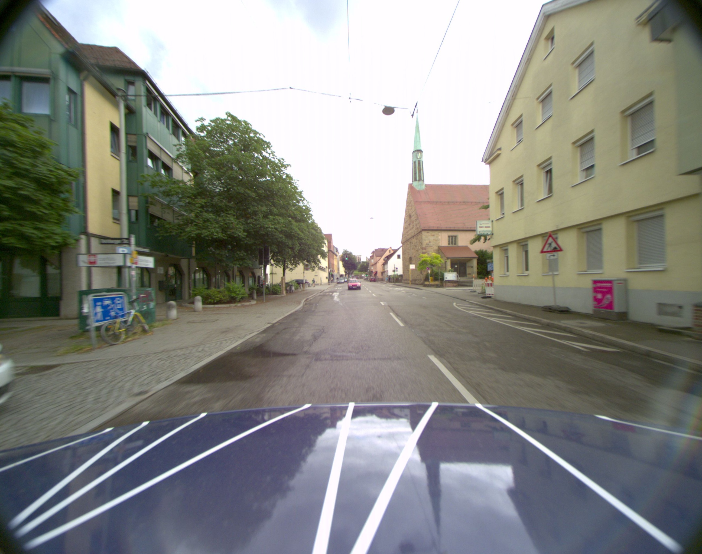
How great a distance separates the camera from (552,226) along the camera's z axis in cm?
954

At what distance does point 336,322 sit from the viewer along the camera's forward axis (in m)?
9.45

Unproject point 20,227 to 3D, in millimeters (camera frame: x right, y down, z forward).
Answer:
(-9091, -1424, 6745)

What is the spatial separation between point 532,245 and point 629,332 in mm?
5180

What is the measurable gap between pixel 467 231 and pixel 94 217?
139ft

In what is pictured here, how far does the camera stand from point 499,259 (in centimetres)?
1349

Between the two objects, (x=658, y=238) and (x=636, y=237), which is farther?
(x=636, y=237)

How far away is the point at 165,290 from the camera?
15.3 m

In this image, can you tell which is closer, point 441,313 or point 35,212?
point 35,212

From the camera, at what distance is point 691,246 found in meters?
5.65

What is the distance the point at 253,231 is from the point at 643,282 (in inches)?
625

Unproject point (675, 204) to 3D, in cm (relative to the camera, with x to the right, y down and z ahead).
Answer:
(764, -177, 582)

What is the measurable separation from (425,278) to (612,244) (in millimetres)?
32488

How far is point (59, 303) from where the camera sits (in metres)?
9.85

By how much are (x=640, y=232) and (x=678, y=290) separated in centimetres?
192

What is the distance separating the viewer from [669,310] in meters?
6.09

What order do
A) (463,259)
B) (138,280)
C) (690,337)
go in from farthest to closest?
(463,259) → (138,280) → (690,337)

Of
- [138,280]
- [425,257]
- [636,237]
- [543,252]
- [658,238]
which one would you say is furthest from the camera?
[425,257]

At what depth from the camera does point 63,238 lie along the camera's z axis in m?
7.90

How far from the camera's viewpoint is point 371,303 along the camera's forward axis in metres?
15.8

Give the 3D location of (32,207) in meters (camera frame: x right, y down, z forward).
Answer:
(-9.05, -2.04, 6.97)

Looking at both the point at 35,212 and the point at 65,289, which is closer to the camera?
the point at 35,212

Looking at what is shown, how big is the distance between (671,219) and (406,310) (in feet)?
28.2
